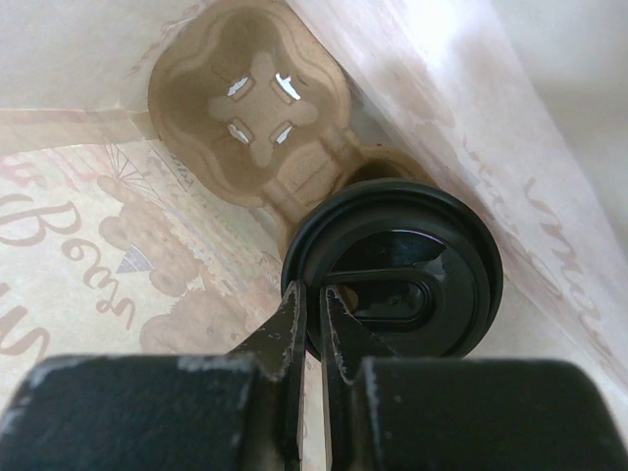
Query: The spot at pixel <113, 343> vs the spot at pixel <438, 229>: is the first one farther from the camera? (yes/no)
Result: No.
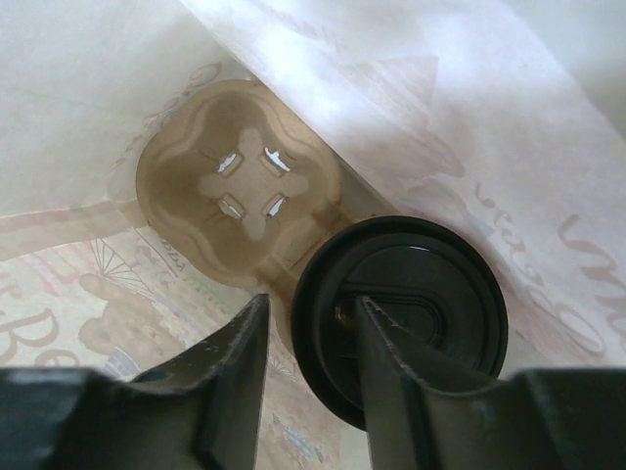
Query: The spot at pixel <496, 419> vs the spot at pixel <484, 351>: is the first one farther from the camera? (yes/no)
Result: No.
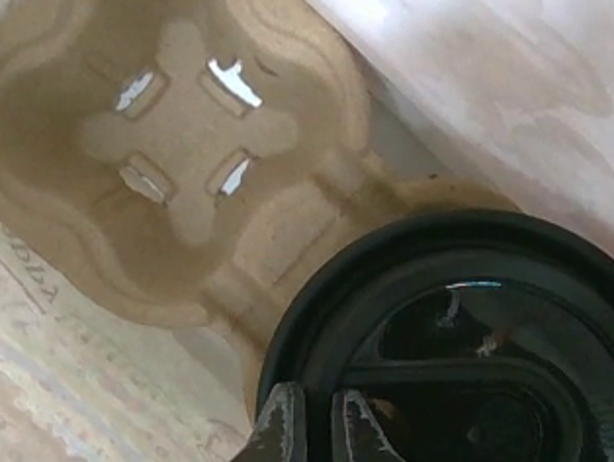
Query: The spot at pixel <483, 459> vs the spot at pixel <22, 155>: is the first one farther from the camera? (yes/no)
Result: No.
